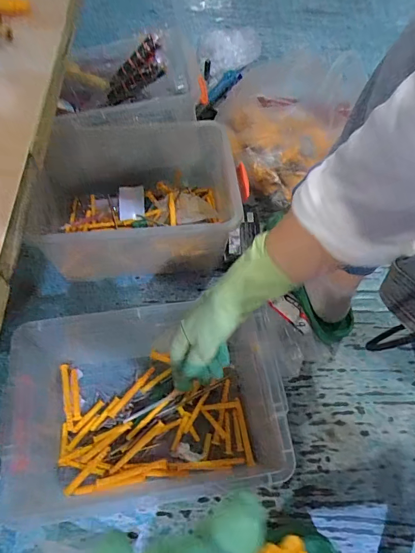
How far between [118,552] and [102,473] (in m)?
0.098

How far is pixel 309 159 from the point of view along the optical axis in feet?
2.480

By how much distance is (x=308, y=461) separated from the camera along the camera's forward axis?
22.34 inches

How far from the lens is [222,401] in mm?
598

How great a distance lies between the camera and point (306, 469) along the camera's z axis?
1.846ft

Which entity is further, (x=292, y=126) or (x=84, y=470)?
(x=292, y=126)

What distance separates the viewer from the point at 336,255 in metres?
0.323

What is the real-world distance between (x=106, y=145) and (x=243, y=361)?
45.5 centimetres

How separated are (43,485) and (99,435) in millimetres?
100

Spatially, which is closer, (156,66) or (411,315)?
(411,315)

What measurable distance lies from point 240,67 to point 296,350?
770mm

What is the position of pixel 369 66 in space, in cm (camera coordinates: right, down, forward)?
(44.1, -57.2, 104.3)

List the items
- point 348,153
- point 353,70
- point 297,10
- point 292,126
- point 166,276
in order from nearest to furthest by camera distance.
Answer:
point 348,153, point 166,276, point 292,126, point 353,70, point 297,10

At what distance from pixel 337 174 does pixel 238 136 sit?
0.505m

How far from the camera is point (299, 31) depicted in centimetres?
109.5

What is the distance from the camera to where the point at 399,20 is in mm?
1114

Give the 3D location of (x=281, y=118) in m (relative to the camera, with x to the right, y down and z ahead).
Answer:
(0.154, -0.330, 0.798)

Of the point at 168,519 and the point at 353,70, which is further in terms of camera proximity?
the point at 353,70

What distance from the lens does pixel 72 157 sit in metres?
0.716

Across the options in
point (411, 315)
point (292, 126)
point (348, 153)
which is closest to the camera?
point (348, 153)

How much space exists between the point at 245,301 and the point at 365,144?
18.1 cm

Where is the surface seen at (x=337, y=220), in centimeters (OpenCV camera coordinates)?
(10.4, -4.5, 30.7)

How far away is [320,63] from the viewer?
1.026m
